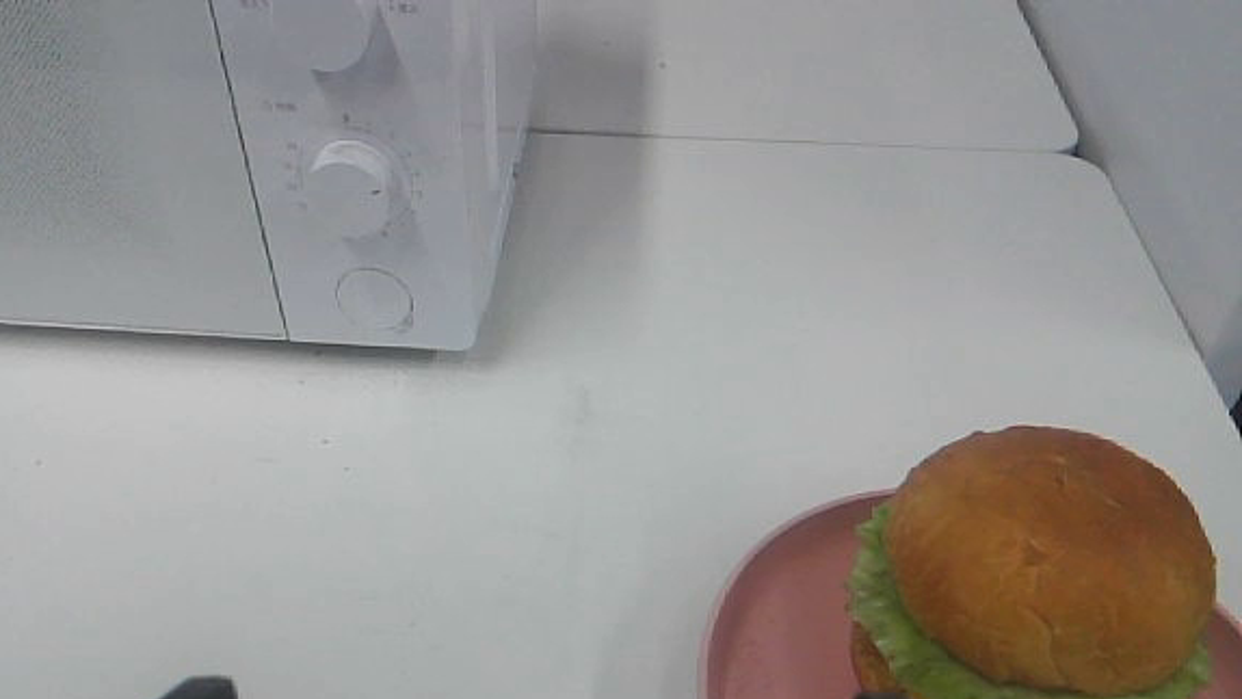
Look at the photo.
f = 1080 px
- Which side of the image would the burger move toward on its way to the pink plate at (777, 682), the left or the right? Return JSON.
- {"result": "left"}
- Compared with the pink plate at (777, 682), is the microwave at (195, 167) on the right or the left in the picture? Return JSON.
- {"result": "left"}
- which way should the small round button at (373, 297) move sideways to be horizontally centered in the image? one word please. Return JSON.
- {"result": "right"}
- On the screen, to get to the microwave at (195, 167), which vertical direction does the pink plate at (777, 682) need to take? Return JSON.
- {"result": "up"}
